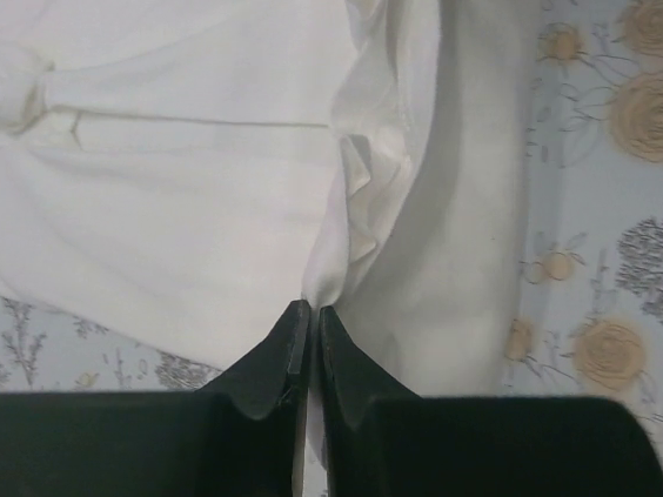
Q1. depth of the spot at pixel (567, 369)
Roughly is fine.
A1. around 8 inches

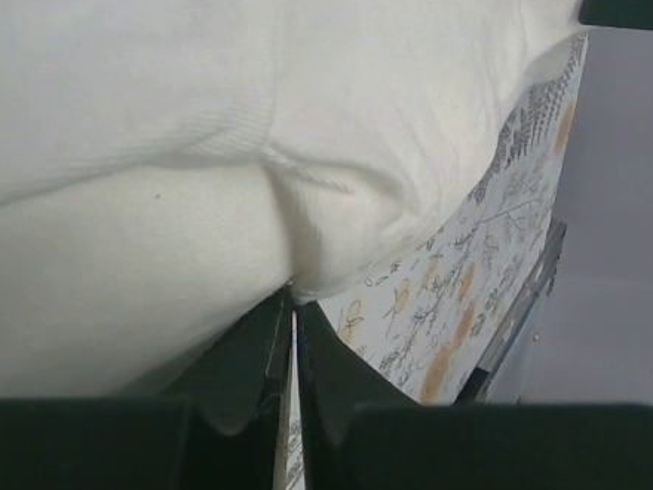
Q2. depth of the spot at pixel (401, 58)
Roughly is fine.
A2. around 5 inches

